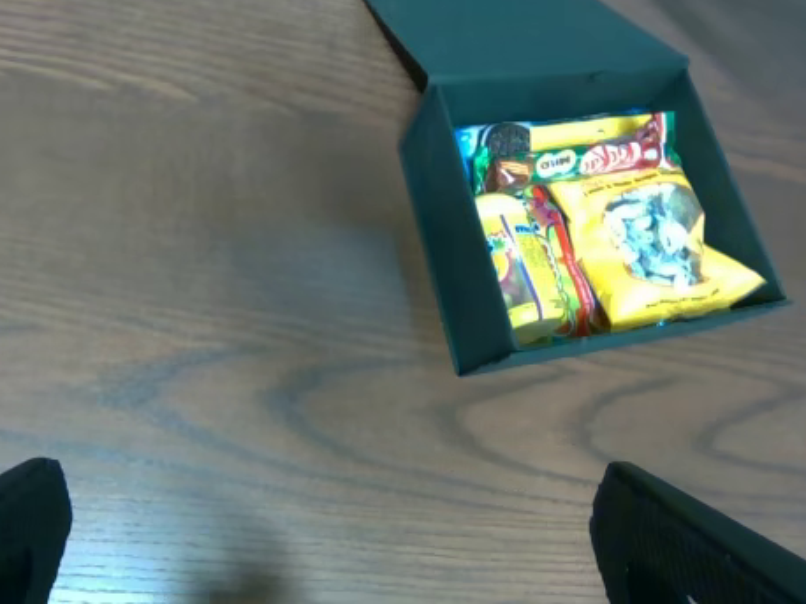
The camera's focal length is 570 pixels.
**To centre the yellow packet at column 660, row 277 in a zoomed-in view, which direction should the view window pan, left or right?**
Right

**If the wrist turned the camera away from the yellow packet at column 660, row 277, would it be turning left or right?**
Left

